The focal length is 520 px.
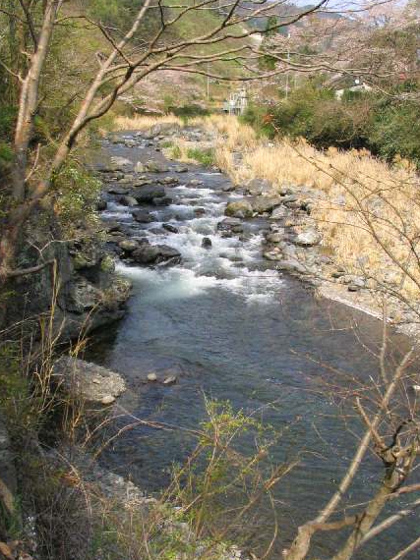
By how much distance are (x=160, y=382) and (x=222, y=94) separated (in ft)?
144

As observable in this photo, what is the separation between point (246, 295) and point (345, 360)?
2566 millimetres

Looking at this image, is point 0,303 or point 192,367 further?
point 192,367

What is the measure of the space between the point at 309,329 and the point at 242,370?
1.61m

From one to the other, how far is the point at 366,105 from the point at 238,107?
1728 centimetres

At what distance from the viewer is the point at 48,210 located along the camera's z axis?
6315 millimetres

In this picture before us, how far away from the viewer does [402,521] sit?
4386 millimetres

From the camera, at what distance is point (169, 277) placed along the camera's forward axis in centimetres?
964

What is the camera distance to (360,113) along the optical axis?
15337 mm

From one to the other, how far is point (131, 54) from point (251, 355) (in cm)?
435

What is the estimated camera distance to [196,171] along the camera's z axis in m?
18.8

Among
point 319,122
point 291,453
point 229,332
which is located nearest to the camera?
point 291,453

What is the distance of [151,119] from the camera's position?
30356 millimetres

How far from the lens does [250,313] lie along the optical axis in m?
8.28

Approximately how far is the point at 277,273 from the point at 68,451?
22.1ft

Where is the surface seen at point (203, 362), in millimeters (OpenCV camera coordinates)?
(-90, 1071, 6800)

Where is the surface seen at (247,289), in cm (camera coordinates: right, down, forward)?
(66, 17, 922)

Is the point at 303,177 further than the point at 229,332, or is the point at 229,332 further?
the point at 303,177

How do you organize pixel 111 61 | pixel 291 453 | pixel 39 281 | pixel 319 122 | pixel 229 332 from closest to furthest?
1. pixel 111 61
2. pixel 291 453
3. pixel 39 281
4. pixel 229 332
5. pixel 319 122

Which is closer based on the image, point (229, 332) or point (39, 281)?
point (39, 281)

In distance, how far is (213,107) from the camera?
3718 centimetres

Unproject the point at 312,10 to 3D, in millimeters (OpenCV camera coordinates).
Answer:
(595, -1571, 3005)

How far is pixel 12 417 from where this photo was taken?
10.9ft
